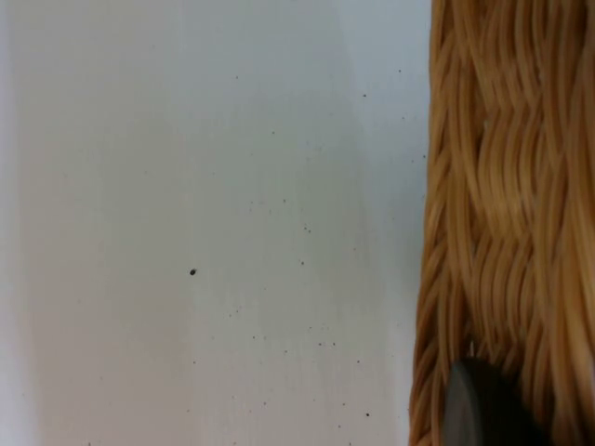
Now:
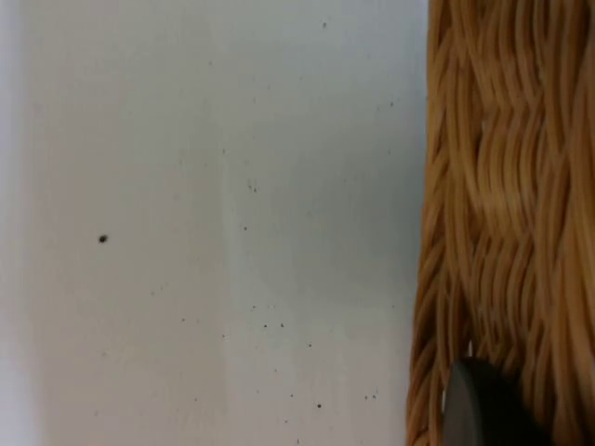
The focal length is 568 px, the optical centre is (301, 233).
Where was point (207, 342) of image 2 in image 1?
[275, 357]
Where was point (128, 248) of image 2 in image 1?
[214, 280]
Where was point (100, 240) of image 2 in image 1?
[193, 274]
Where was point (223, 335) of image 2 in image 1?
[287, 352]
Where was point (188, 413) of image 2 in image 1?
[260, 415]
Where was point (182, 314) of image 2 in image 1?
[255, 333]
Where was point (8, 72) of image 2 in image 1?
[130, 150]
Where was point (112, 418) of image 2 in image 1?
[202, 415]
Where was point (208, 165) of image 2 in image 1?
[275, 214]
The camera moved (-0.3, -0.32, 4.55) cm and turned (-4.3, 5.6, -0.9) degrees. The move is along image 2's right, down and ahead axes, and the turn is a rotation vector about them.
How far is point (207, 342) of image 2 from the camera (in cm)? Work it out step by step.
In image 1: (275, 357)
Lens distortion: small
Without the rotation = (275, 357) rotated by (4.3, -5.6, 0.9) degrees = (218, 313)
Parallax in y = 313 - 342 = -29 px
Pixels from centre = 313 - 233 = 80 px
Depth = (focal length * move down - pixels from centre * move ahead) / parallax = (568 * (-0.32) - 80 * 4.55) / (-29) = (-181.76 - 364) / (-29) = -545.76 / (-29) = 18.8 cm
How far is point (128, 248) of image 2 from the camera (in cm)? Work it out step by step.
In image 1: (214, 280)
Lens distortion: small
Without the rotation = (214, 280) rotated by (4.3, -5.6, 0.9) degrees = (156, 236)
Parallax in x = 156 - 128 = 28 px
Pixels from centre = 156 - 301 = -145 px
Depth = (focal length * move right - pixels from centre * move ahead) / parallax = (568 * (-0.3) - (-145) * 4.55) / 28 = (-170.4 - (-659.75)) / 28 = 489.35 / 28 = 17.5 cm
